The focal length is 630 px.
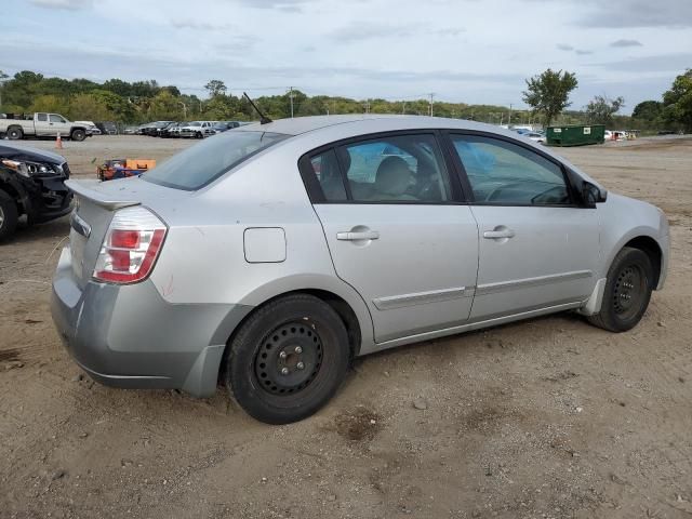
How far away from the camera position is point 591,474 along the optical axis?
292cm

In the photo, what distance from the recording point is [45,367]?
392 centimetres

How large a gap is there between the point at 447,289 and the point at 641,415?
127 cm

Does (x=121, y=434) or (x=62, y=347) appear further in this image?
(x=62, y=347)

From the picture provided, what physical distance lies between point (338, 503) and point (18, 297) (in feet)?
12.5

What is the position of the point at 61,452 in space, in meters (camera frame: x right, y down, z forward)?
(-1.36, 0.92, 3.00)

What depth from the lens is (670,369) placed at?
13.5 ft

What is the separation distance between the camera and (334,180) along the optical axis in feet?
11.1

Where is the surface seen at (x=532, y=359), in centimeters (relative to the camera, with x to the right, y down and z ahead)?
(126, 67, 425)

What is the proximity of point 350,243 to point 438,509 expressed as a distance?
135cm

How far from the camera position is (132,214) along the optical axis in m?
2.89

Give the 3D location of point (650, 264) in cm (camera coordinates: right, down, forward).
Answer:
(232, 4, 480)

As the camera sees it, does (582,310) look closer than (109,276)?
No

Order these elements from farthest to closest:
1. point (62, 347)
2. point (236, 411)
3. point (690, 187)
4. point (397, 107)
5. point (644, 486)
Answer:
point (397, 107)
point (690, 187)
point (62, 347)
point (236, 411)
point (644, 486)

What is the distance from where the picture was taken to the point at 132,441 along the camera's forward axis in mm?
3129

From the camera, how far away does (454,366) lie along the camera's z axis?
4109 millimetres

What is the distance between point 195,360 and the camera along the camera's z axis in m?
2.97

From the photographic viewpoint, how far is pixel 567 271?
422cm

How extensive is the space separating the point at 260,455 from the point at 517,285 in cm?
193

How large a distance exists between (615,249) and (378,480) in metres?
2.61

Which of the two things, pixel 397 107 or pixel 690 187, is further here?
pixel 397 107

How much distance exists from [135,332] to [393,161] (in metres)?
1.71

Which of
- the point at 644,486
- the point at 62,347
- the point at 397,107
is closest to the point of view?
the point at 644,486
